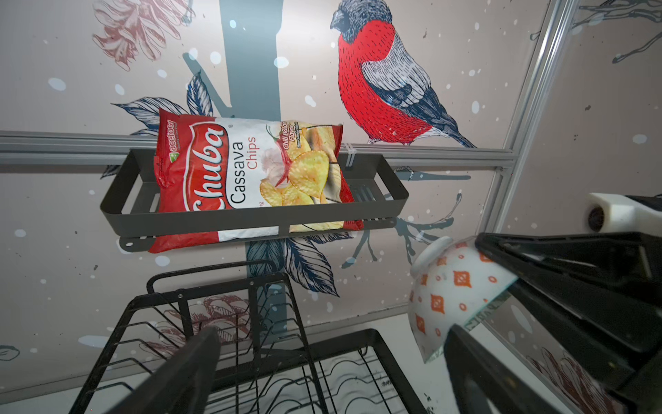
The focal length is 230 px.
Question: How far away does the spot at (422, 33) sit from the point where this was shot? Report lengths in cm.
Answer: 45.6

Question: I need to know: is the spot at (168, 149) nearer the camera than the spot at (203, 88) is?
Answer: yes

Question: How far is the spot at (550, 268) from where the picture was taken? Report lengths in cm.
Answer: 12.8

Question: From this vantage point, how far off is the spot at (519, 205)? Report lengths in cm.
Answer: 60.0

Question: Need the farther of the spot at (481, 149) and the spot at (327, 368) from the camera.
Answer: spot at (481, 149)

